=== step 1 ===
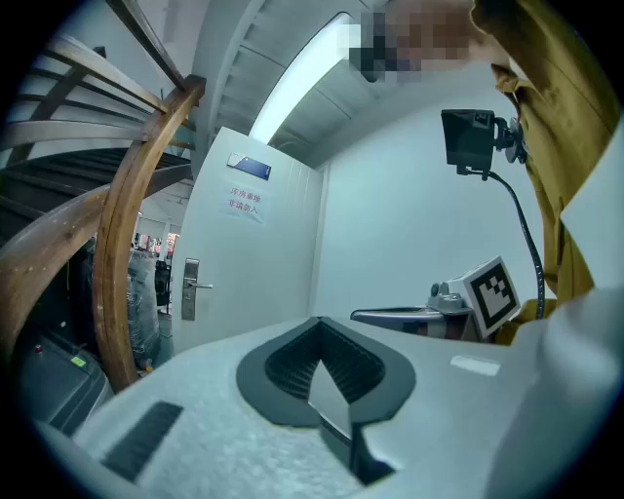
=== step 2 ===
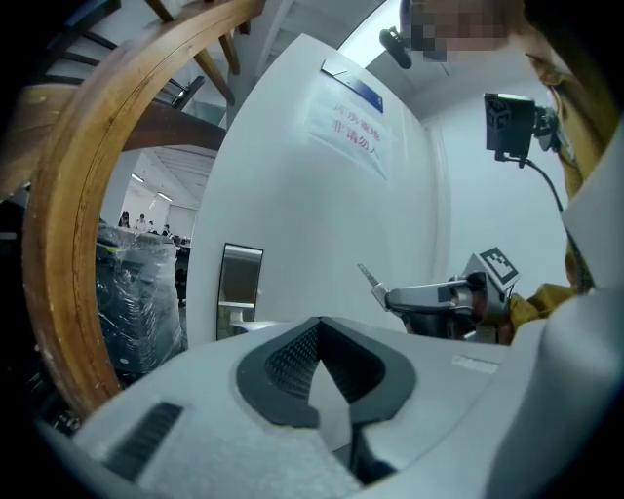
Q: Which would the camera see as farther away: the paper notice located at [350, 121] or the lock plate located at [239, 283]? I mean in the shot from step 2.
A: paper notice
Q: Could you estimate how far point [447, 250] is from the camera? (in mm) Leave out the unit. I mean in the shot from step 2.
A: 561
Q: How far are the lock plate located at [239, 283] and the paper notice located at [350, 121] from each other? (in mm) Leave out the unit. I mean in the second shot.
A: 519
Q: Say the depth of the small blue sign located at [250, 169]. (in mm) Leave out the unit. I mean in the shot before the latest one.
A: 881
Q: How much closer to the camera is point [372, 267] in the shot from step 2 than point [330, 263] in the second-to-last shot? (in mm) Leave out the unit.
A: 629
